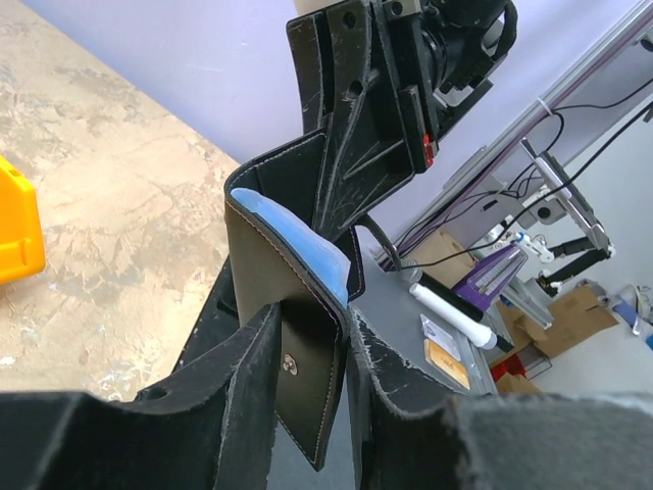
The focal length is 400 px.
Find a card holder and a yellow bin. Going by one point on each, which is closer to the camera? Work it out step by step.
Card holder: pixel (270, 275), depth ≈ 14.4 cm
Yellow bin: pixel (21, 235), depth ≈ 29.7 cm
Comparison: 14.4 < 29.7
Closer to the camera: card holder
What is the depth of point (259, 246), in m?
0.14
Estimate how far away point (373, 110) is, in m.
0.22
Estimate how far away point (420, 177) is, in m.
0.77
